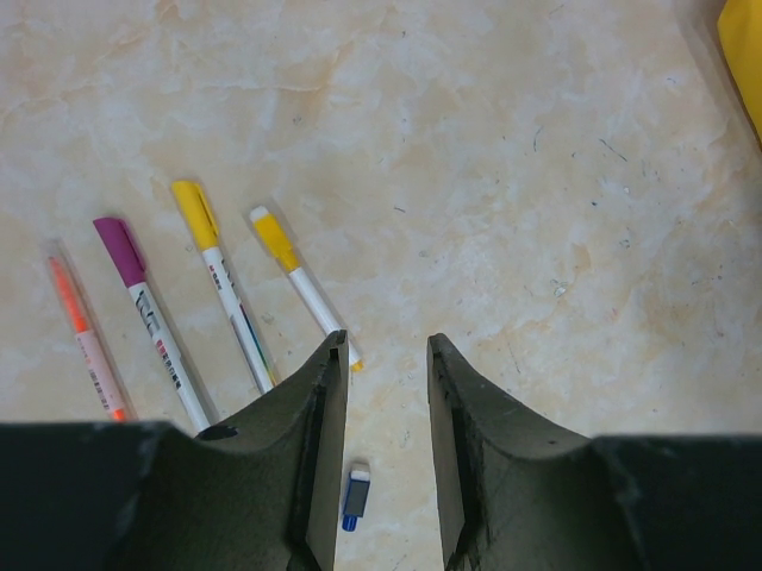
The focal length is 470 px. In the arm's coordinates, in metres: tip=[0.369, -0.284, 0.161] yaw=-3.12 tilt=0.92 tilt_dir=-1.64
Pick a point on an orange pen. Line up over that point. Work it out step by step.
Orange pen: at (99, 369)
Spot straight below the gripper: (366, 326)
Offset right in the image ≈ -0.153 m
Offset up in the image ≈ -0.023 m
Image right, in the arm's axes = (cos(yaw), sin(yaw)) = (cos(-3.12), sin(-3.12)) = (-1.000, -0.022)
Image up, in the arm's axes = (-sin(yaw), cos(yaw)) = (0.022, -1.000)
Move = offset right · image right + offset up · image up = -0.153 · (-1.000, -0.022) + (-0.023) · (0.022, -1.000) = (0.152, 0.026) m
Target = tip + move = (0.369, -0.284) + (0.152, 0.026) = (0.521, -0.258) m
Length of the move = √(0.152² + 0.026²) = 0.154 m
Lined up before moving (within 0.02 m)? 0.154 ≥ 0.02, so no
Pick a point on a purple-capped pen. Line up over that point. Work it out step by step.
Purple-capped pen: at (117, 238)
Spot straight below the gripper: (366, 326)
Offset right in the image ≈ -0.141 m
Offset up in the image ≈ 0.051 m
Image right, in the arm's axes = (cos(yaw), sin(yaw)) = (cos(-3.12), sin(-3.12)) = (-1.000, -0.022)
Image up, in the arm's axes = (-sin(yaw), cos(yaw)) = (0.022, -1.000)
Move = offset right · image right + offset up · image up = -0.141 · (-1.000, -0.022) + 0.051 · (0.022, -1.000) = (0.142, -0.048) m
Target = tip + move = (0.369, -0.284) + (0.142, -0.048) = (0.511, -0.332) m
Length of the move = √(0.142² + (-0.048)²) = 0.150 m
Lined up before moving (within 0.02 m)? 0.150 ≥ 0.02, so no
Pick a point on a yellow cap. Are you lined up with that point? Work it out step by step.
Yellow cap: at (188, 193)
Spot straight below the gripper: (366, 326)
Offset right in the image ≈ -0.102 m
Offset up in the image ≈ 0.077 m
Image right, in the arm's axes = (cos(yaw), sin(yaw)) = (cos(-3.12), sin(-3.12)) = (-1.000, -0.022)
Image up, in the arm's axes = (-sin(yaw), cos(yaw)) = (0.022, -1.000)
Move = offset right · image right + offset up · image up = -0.102 · (-1.000, -0.022) + 0.077 · (0.022, -1.000) = (0.104, -0.075) m
Target = tip + move = (0.369, -0.284) + (0.104, -0.075) = (0.473, -0.359) m
Length of the move = √(0.104² + (-0.075)²) = 0.128 m
Lined up (within 0.02 m)? 0.128 ≥ 0.02, so no
